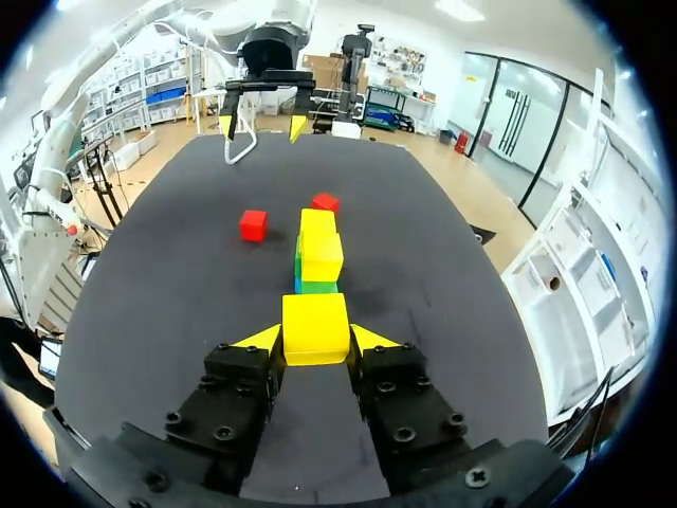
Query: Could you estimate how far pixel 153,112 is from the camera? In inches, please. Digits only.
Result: 108.0
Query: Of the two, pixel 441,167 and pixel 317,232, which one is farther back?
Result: pixel 441,167
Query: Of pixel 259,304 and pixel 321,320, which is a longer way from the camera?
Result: pixel 259,304
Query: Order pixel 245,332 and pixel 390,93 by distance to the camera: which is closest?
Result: pixel 245,332
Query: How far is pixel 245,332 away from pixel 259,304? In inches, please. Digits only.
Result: 1.4
